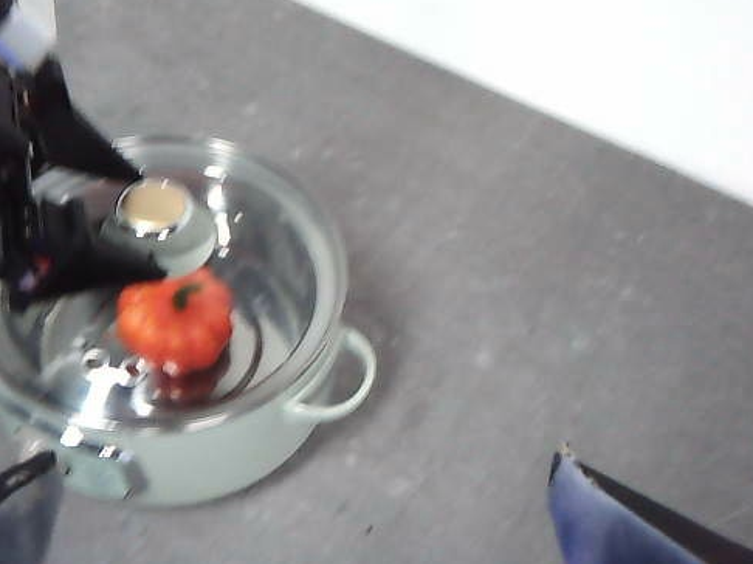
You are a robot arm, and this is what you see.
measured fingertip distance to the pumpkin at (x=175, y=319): 348 mm
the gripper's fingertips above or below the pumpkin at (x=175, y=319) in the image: below
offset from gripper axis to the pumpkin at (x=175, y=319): left: 88 mm, then down: 87 mm
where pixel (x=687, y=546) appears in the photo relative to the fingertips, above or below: below
